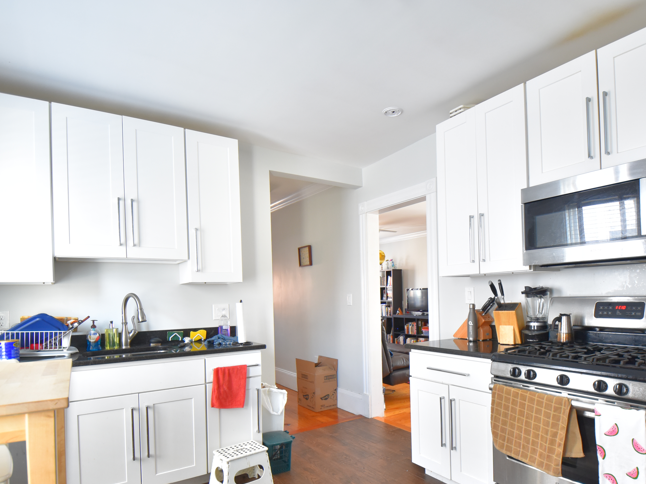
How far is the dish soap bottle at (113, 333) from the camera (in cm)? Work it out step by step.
Edges: (111, 320), (111, 349)
Real span ≈ 20.3 cm
Span in pixels = 349 − 320 = 29 px
Focal length ≈ 390 px
Distance from the camera = focal length × real span / span in pixels = 390 × 20.3 / 29 = 273.0 cm
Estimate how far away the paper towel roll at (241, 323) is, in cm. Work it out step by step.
Edges: (238, 302), (242, 342)
Real span ≈ 29.4 cm
Span in pixels = √((242 − 238)² + (342 − 302)²) = 40 px
Distance from the camera = focal length × real span / span in pixels = 390 × 29.4 / 40 = 286.6 cm
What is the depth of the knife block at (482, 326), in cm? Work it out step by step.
Edges: (453, 335), (492, 335)
Real span ≈ 27.9 cm
Span in pixels = 492 − 453 = 39 px
Distance from the camera = focal length × real span / span in pixels = 390 × 27.9 / 39 = 279.0 cm
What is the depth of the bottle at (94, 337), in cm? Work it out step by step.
Edges: (94, 320), (93, 351)
Real span ≈ 21.5 cm
Span in pixels = √((94 − 93)² + (351 − 320)²) = 31 px
Distance from the camera = focal length × real span / span in pixels = 390 × 21.5 / 31 = 270.5 cm
